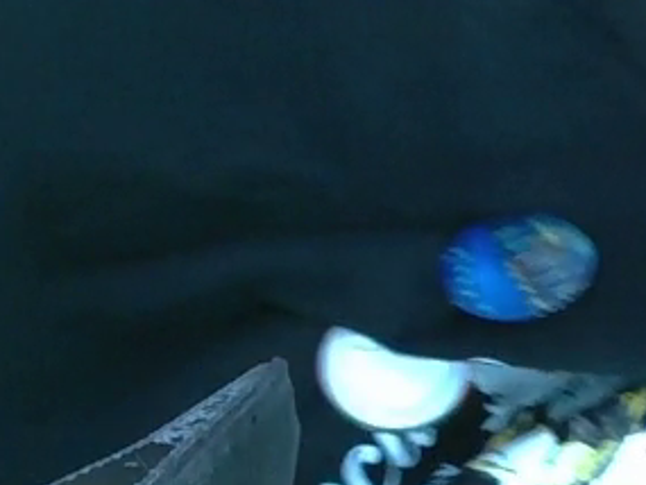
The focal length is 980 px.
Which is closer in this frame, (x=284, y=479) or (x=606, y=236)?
(x=284, y=479)

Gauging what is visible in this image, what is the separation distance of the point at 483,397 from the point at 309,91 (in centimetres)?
10.6

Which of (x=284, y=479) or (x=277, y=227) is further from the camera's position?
(x=277, y=227)

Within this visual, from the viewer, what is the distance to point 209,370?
0.282 metres

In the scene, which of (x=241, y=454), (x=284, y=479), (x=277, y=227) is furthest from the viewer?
(x=277, y=227)

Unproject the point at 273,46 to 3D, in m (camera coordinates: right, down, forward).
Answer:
(-0.013, -0.059, 0.305)

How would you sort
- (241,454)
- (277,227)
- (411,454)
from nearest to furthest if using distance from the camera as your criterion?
1. (241,454)
2. (411,454)
3. (277,227)

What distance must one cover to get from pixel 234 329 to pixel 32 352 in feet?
0.172

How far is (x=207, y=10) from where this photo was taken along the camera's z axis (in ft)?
0.993

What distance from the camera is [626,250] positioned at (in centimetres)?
28.1

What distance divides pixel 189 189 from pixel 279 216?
27 mm

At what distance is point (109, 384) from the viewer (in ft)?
0.924

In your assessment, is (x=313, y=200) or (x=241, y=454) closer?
(x=241, y=454)

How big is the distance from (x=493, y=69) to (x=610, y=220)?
2.44 inches

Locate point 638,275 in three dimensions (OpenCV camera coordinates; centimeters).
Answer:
(9.2, 1.0, 27.6)

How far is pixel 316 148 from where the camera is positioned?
0.994ft

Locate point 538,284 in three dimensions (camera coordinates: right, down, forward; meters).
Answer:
(0.063, 0.012, 0.279)

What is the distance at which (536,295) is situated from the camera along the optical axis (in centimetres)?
27.9

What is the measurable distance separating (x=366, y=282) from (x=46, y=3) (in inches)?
4.62

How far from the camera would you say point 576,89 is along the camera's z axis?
0.308 m

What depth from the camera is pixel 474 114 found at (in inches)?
12.09

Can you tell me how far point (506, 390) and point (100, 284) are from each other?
0.382 ft

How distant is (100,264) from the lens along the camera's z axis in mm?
291
